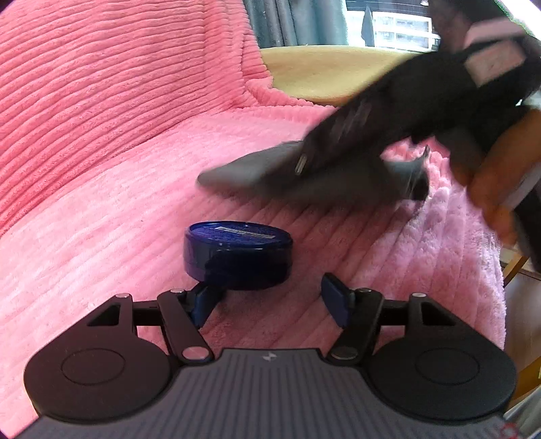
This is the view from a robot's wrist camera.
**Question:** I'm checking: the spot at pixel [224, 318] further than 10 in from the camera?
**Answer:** nope

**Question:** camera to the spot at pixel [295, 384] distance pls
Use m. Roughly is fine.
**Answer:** approx. 0.05 m

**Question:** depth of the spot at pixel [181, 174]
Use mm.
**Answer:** approx. 285 mm

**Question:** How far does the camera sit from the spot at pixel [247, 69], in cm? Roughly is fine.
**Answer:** approx. 49 cm

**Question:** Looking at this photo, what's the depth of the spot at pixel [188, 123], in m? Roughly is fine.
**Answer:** approx. 0.45 m

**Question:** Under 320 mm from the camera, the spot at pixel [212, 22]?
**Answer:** nope

